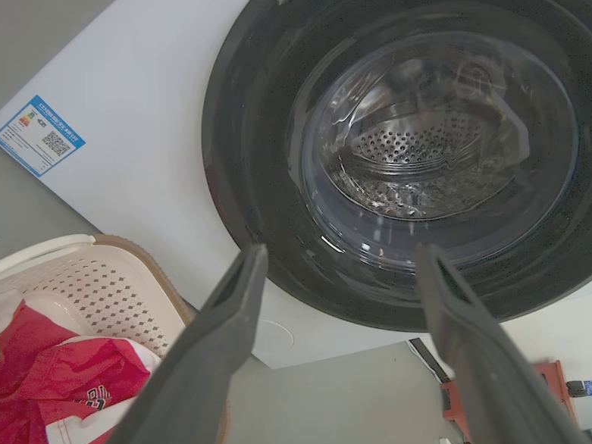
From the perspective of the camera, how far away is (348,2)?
0.919ft

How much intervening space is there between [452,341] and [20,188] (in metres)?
0.56

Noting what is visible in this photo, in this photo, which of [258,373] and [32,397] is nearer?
[32,397]

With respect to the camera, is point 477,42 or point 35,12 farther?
point 35,12

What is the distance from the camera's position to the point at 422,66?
341mm

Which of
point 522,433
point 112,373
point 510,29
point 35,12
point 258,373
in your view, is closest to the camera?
point 522,433

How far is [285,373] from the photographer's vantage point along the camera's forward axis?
0.81 m

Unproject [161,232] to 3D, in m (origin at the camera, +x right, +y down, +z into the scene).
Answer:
(-0.176, 0.012, 0.517)

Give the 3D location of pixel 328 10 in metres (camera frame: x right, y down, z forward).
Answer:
(0.025, -0.170, 0.285)

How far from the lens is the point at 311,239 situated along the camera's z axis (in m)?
0.46

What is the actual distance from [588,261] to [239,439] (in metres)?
0.62

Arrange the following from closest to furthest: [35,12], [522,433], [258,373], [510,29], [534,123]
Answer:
[522,433], [510,29], [534,123], [35,12], [258,373]

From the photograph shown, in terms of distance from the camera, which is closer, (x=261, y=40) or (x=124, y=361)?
(x=261, y=40)

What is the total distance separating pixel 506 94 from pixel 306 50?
0.687 feet

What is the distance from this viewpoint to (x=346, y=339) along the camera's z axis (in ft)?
2.06

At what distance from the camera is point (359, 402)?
1.00 metres

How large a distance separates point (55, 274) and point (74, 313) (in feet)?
0.21

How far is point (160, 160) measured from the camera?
0.44 metres

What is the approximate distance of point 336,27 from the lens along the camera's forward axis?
0.977 ft

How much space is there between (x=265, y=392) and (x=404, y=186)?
0.52 meters

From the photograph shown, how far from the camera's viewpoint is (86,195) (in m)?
0.50

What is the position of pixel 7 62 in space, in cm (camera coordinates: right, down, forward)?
(-38.7, -21.5, 51.8)

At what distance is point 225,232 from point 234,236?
4.6 centimetres
